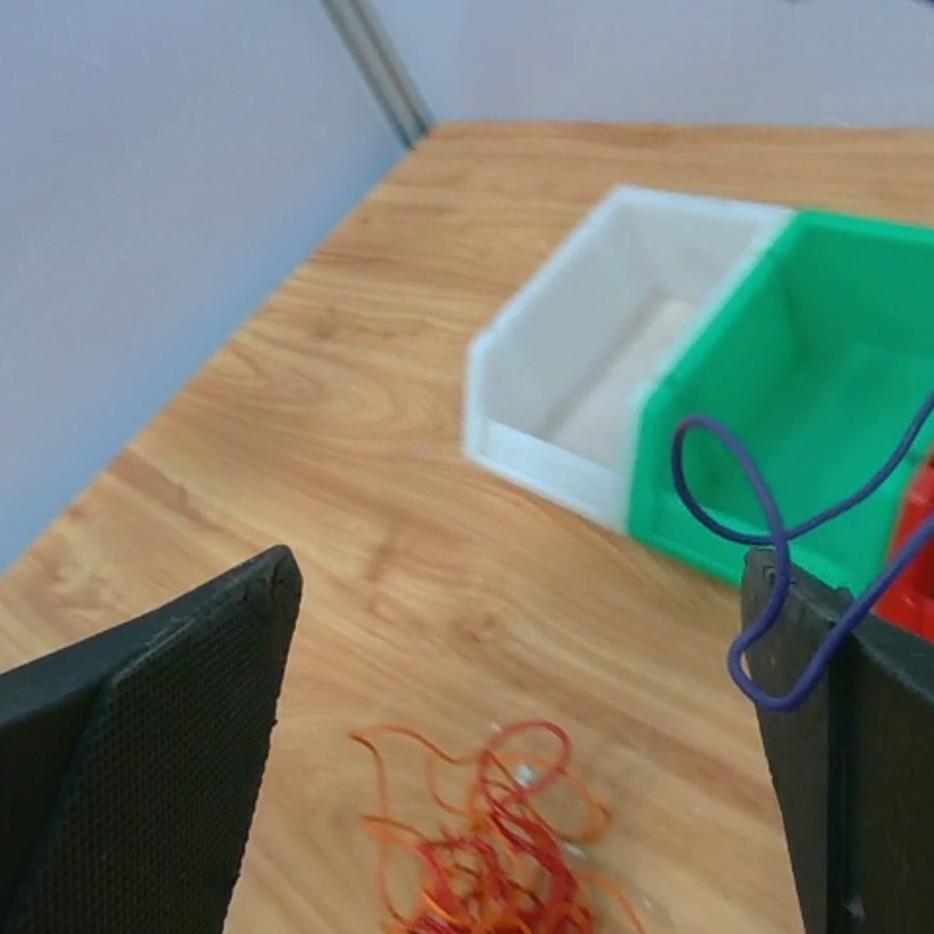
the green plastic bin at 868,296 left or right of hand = Right.
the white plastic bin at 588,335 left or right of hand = Right.
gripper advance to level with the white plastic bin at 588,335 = 30.4 centimetres.
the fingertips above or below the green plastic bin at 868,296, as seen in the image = Below.
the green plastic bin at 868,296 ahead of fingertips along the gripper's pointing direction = 25.6 centimetres.
